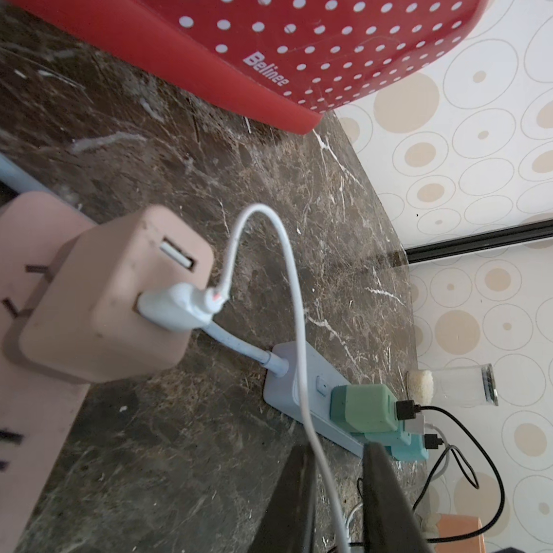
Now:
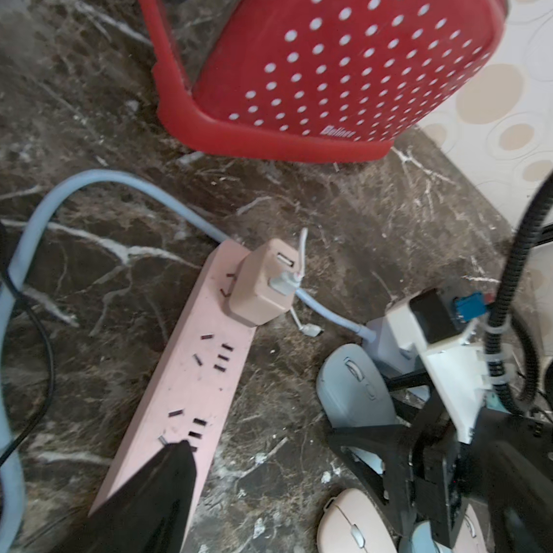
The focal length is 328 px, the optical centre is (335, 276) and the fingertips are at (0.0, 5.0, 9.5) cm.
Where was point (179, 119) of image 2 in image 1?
out of view
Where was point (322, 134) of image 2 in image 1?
[246, 64]
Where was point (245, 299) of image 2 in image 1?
[69, 332]
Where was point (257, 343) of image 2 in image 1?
[93, 400]
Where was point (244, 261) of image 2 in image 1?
[77, 242]
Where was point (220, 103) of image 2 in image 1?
out of view
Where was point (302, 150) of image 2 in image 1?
[211, 78]
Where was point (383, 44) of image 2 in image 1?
out of view
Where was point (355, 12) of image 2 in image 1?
out of view
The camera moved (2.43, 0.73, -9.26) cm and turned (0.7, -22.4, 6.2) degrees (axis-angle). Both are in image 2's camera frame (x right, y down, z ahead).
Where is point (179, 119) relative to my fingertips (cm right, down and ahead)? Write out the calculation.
In image 1: out of view, so can't triangulate
Depth by eye ≈ 22.3 cm
Right of the camera ≈ -10.6 cm
Down from the camera ≈ -10.0 cm
Offset = (right, down, depth) - fingertips = (-10.6, -10.0, 22.3) - (0.0, 5.0, 9.5) = (-10.6, -15.0, 12.8) cm
Between the fingers? no
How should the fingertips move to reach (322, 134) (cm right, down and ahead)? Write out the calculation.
In image 1: (246, 64)
Lens distortion: small
Without the rotation = (246, 64) rotated by (-0.7, 22.4, -6.2) degrees = (355, 81)
Parallax in y = 81 - 134 = -53 px
Pixels from centre = 81 - 276 = -195 px
Depth = (focal length * move down - pixels from centre * move ahead) / parallax = (328 * 0.73 - (-195) * (-9.26)) / (-53) = (239.44 - 1805.7) / (-53) = -1566.26 / (-53) = 29.6 cm
Right of the camera ≈ -1.1 cm
Down from the camera ≈ -12.0 cm
Offset = (right, down, depth) - fingertips = (-1.1, -12.0, 29.6) - (0.0, 5.0, 9.5) = (-1.1, -17.0, 20.1) cm
Between the fingers? no
